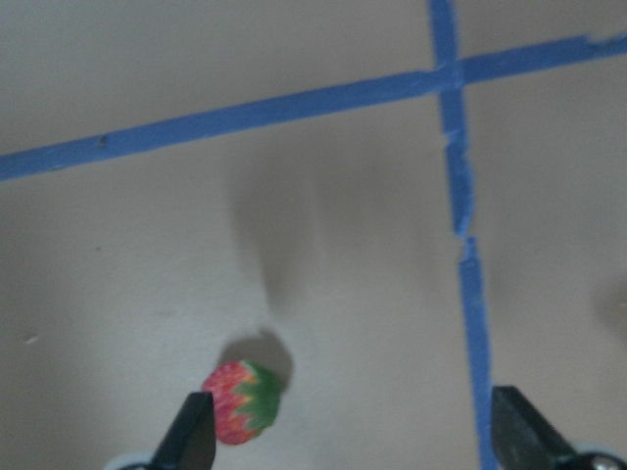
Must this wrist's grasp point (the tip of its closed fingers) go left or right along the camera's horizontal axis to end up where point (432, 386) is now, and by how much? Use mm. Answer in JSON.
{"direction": "right", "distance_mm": 38}

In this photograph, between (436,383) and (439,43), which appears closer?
(439,43)

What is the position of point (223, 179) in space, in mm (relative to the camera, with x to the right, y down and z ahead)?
(-37, -23, 183)

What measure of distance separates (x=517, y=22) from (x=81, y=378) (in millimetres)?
230

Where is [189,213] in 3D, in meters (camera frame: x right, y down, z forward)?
(-0.051, -0.009, 0.185)

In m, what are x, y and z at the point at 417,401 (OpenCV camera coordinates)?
(0.044, 0.071, 0.195)

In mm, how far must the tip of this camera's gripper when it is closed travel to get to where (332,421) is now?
43

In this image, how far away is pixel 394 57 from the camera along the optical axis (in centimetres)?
17.5

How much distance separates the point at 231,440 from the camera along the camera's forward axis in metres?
0.170

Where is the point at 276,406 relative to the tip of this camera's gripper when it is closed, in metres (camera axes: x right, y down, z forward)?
(-0.028, 0.011, 0.023)

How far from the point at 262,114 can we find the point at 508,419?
13.6 centimetres

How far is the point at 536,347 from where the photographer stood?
0.191 meters

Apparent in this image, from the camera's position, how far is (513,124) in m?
0.178

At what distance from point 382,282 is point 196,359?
8.6cm

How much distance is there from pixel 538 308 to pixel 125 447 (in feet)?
0.619

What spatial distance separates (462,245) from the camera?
0.608ft

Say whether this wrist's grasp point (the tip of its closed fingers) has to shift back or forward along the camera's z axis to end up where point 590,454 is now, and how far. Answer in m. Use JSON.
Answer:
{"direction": "back", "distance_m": 0.055}

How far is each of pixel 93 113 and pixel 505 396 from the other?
0.590 feet

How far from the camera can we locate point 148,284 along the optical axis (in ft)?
0.623

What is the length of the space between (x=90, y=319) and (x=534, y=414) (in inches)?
6.71

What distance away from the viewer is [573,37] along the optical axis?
6.80 inches

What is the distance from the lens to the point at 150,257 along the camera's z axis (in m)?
0.188

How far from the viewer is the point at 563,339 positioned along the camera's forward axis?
0.191 metres
